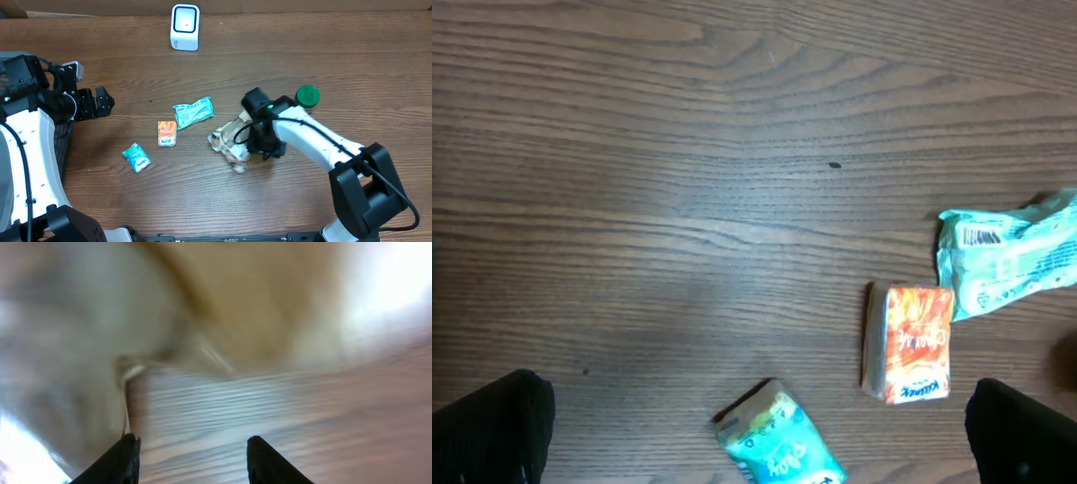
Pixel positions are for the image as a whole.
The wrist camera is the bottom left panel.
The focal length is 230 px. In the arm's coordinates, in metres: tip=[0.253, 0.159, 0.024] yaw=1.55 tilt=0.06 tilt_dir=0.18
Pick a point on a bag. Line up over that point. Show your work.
Bag: pixel (50, 363)
Where the gripper would land: (198, 396)
Error right in the image ~ -0.075 m
Error up in the image ~ 0.019 m
Image right, in the arm's axes = (cos(yaw), sin(yaw)) = (cos(1.55), sin(1.55)) = (0.021, 1.000)
Image up, in the arm's axes = (-sin(yaw), cos(yaw)) = (-1.000, 0.021)
Move = error right * image right + error up * image up = -0.075 * (0.021, 1.000) + 0.019 * (-1.000, 0.021) = (-0.021, -0.075) m
Goal = tip + move = (0.253, 0.159) + (-0.021, -0.075) = (0.232, 0.084) m
Length of the move = sqrt((-0.021)**2 + (-0.075)**2) = 0.078 m
Lined up before the move (within 0.02 m)? 0.078 >= 0.02, so no
